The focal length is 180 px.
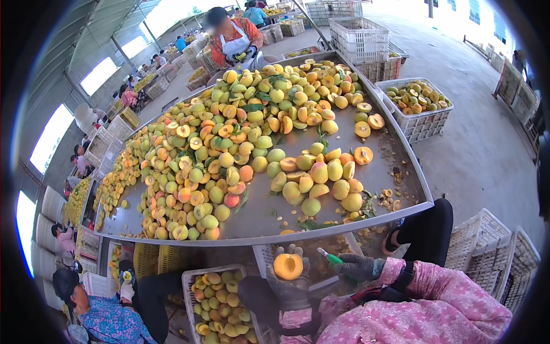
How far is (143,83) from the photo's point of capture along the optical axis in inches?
108.76

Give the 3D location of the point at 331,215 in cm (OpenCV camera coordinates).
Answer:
(14.5, 11.3, 50.8)

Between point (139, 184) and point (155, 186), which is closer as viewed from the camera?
point (155, 186)

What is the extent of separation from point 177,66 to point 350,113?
4819 mm

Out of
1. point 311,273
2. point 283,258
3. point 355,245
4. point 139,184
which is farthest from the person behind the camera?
point 139,184

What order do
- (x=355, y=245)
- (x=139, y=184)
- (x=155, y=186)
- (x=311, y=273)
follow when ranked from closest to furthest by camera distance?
1. (x=355, y=245)
2. (x=311, y=273)
3. (x=155, y=186)
4. (x=139, y=184)

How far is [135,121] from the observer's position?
2.609 meters

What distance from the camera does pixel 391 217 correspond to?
412mm

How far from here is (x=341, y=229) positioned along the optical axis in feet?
1.402

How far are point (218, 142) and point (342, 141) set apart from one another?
0.477 meters

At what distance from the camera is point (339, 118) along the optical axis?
2.274 feet

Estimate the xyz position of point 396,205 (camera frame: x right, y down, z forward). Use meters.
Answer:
(0.344, 0.086, 0.453)

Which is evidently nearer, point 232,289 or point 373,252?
point 232,289

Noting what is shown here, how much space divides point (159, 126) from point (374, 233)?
55.59 inches

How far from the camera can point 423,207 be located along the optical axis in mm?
391

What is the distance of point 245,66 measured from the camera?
1213 millimetres

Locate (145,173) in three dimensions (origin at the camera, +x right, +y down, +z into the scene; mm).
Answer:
(-749, -24, 744)

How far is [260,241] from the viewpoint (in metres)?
0.467

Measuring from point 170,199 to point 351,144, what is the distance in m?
0.773

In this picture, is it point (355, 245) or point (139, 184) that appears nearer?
point (355, 245)

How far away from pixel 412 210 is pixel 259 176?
52.6 centimetres

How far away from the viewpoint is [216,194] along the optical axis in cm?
61.4

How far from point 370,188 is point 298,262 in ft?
1.048
